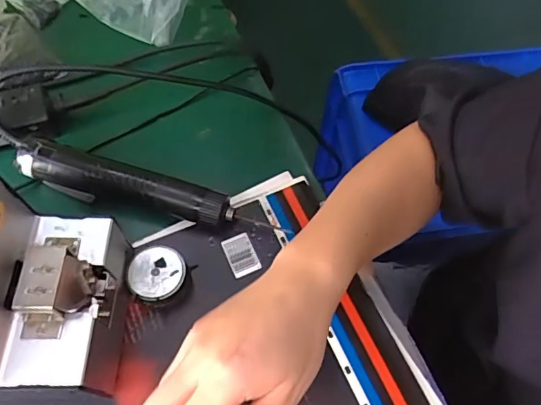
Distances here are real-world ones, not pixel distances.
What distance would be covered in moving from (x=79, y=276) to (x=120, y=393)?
108 mm

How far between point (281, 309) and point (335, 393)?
0.448 ft

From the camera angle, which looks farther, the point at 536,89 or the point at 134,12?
the point at 134,12

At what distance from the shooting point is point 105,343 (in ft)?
1.330

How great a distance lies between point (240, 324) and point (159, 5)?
16.49 inches

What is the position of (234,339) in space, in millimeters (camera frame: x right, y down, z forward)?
(-21, 80, 272)

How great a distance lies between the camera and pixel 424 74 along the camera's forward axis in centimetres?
64.4

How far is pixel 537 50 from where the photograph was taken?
75.5cm

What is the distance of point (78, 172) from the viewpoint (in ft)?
1.452

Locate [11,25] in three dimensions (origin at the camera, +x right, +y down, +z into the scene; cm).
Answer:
(-28.2, -19.3, 53.3)

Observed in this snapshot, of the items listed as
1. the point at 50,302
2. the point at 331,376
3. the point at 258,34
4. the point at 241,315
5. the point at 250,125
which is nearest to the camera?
the point at 241,315

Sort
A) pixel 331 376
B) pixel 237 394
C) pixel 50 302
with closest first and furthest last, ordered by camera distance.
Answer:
pixel 237 394 → pixel 50 302 → pixel 331 376

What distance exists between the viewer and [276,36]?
1553 mm

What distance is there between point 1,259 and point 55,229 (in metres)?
0.041

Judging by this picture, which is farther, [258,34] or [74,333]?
[258,34]

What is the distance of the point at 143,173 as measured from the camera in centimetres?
44.1

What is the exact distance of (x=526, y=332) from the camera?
1.001 ft

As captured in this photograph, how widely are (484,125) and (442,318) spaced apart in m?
0.208

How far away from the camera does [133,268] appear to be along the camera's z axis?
0.404 m

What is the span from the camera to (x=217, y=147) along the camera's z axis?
0.528 m

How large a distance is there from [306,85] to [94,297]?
1604 mm

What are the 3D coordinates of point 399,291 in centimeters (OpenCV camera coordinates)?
(17.3, 11.9, 61.7)
